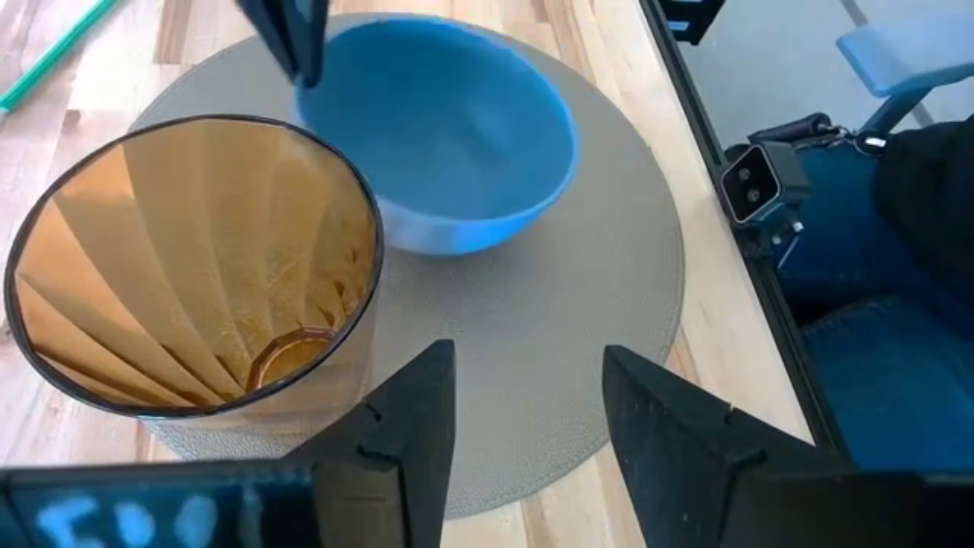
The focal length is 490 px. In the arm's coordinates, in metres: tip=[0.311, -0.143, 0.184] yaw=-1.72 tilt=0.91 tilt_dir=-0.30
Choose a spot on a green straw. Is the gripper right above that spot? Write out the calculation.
Green straw: pixel (28, 81)
Where the gripper would land: (449, 485)
Error right in the picture ≈ -0.291 m
Error up in the picture ≈ 0.234 m
Picture right, in the arm's axes = (cos(yaw), sin(yaw)) = (cos(-1.72), sin(-1.72)) = (-0.149, -0.989)
Picture up, in the arm's axes = (-sin(yaw), cos(yaw)) = (0.989, -0.149)
Move = error right · picture right + error up · picture up = -0.291 · (-0.149, -0.989) + 0.234 · (0.989, -0.149) = (0.275, 0.253) m
New position = tip + move = (0.311, -0.143) + (0.275, 0.253) = (0.586, 0.110) m
Distance to move = √(0.275² + 0.253²) = 0.374 m
Lined up (within 0.02 m)? 0.374 ≥ 0.02, so no
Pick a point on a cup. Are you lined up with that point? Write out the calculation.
Cup: pixel (194, 267)
Where the gripper would land: (449, 485)
Error right in the picture ≈ -0.108 m
Error up in the picture ≈ 0.055 m
Picture right, in the arm's axes = (cos(yaw), sin(yaw)) = (cos(-1.72), sin(-1.72)) = (-0.149, -0.989)
Picture up, in the arm's axes = (-sin(yaw), cos(yaw)) = (0.989, -0.149)
Move = error right · picture right + error up · picture up = -0.108 · (-0.149, -0.989) + 0.055 · (0.989, -0.149) = (0.070, 0.099) m
New position = tip + move = (0.311, -0.143) + (0.070, 0.099) = (0.381, -0.044) m
Distance to move = √(0.070² + 0.099²) = 0.121 m
Lined up (within 0.02 m)? 0.121 ≥ 0.02, so no
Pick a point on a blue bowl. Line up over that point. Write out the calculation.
Blue bowl: pixel (445, 116)
Where the gripper would land: (449, 485)
Error right in the picture ≈ -0.019 m
Error up in the picture ≈ 0.222 m
Picture right, in the arm's axes = (cos(yaw), sin(yaw)) = (cos(-1.72), sin(-1.72)) = (-0.149, -0.989)
Picture up, in the arm's axes = (-sin(yaw), cos(yaw)) = (0.989, -0.149)
Move = error right · picture right + error up · picture up = -0.019 · (-0.149, -0.989) + 0.222 · (0.989, -0.149) = (0.222, -0.014) m
New position = tip + move = (0.311, -0.143) + (0.222, -0.014) = (0.533, -0.157) m
Distance to move = √(0.222² + (-0.014)²) = 0.222 m
Lined up to begin with (within 0.02 m)? 0.222 ≥ 0.02, so no
